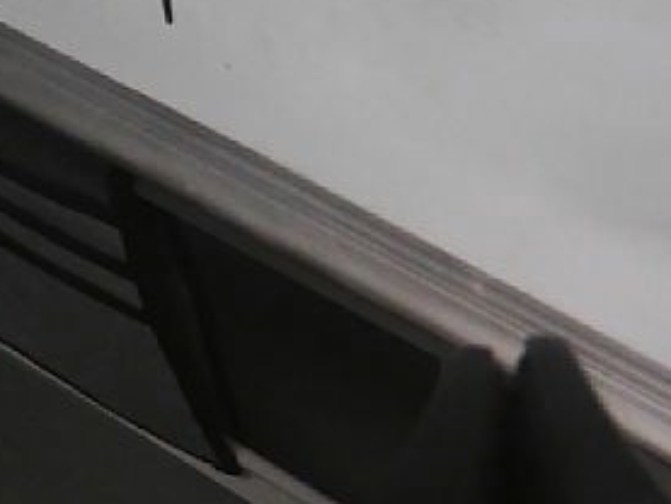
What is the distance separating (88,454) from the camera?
1.196m

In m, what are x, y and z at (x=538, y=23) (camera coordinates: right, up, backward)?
(0.046, 0.052, -0.266)

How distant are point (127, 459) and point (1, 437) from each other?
4.85 inches

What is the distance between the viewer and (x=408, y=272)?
0.971ft

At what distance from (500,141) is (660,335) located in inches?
2.30

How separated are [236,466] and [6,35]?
383 mm

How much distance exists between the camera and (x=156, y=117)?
0.325 m

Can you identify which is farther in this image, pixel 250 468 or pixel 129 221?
pixel 250 468

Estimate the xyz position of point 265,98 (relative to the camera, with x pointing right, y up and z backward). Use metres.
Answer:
(-0.018, 0.039, -0.308)

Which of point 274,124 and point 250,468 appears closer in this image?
point 274,124

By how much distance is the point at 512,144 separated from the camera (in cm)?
27.7

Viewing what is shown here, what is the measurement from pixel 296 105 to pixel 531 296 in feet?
0.253

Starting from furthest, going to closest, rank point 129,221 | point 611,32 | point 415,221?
1. point 129,221
2. point 415,221
3. point 611,32

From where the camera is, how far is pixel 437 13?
0.279 m

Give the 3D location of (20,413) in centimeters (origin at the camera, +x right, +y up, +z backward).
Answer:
(-29.5, -14.9, -122.6)

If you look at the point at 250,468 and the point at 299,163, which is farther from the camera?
the point at 250,468

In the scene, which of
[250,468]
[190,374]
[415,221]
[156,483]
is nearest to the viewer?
[415,221]

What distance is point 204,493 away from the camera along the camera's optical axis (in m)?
1.161

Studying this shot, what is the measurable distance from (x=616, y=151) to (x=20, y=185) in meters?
0.317

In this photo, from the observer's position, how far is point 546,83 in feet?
0.882

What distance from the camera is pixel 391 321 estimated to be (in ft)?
1.008

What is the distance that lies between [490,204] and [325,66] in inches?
2.15

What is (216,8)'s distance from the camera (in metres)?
0.309
